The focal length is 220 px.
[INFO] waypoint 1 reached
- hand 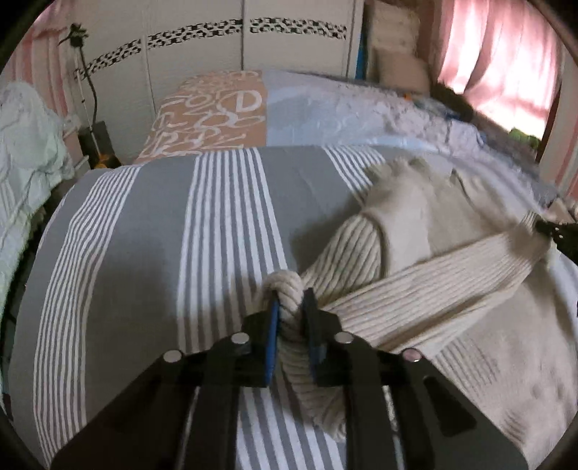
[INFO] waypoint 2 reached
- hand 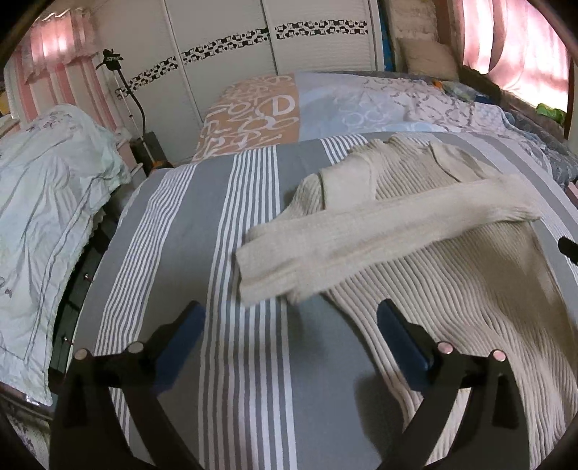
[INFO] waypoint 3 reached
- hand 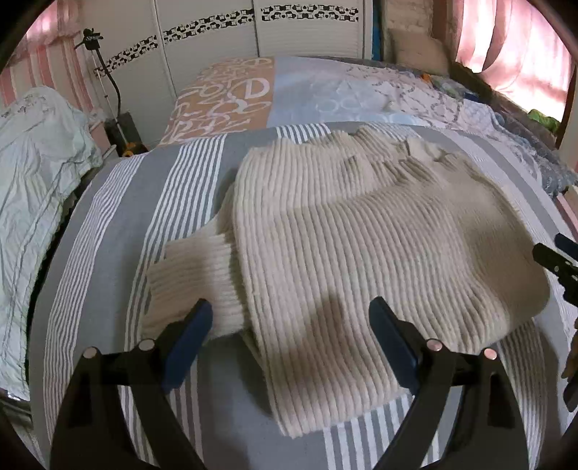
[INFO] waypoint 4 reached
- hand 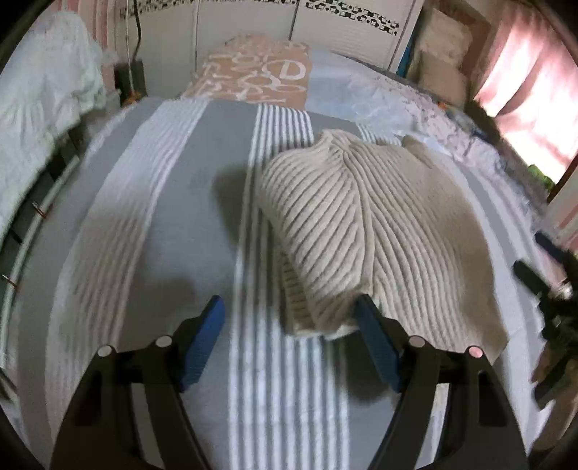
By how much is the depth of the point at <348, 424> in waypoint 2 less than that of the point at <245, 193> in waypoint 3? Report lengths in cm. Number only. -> 7.3
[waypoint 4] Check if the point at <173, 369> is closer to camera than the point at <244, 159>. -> Yes.
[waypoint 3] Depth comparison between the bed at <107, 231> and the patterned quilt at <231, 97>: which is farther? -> patterned quilt
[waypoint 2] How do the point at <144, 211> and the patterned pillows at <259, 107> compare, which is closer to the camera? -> point at <144, 211>
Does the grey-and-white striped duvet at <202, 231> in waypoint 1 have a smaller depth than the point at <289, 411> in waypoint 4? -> No.
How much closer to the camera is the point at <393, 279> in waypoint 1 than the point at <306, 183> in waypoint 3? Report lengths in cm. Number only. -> 9.0
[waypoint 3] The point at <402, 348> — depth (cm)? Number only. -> 7.1
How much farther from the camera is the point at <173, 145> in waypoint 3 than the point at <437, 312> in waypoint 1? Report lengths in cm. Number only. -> 23.7
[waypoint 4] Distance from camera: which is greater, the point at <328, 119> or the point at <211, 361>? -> point at <328, 119>
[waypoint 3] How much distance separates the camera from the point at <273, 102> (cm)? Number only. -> 86.8
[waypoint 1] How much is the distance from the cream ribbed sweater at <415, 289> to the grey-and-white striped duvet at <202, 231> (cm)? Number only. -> 17.7
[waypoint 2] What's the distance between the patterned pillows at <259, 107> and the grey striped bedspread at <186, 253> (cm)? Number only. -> 108.6
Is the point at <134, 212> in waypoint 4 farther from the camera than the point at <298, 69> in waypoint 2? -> No.
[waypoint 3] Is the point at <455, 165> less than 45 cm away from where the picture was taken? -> Yes.
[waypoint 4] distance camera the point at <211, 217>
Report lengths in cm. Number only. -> 20.0
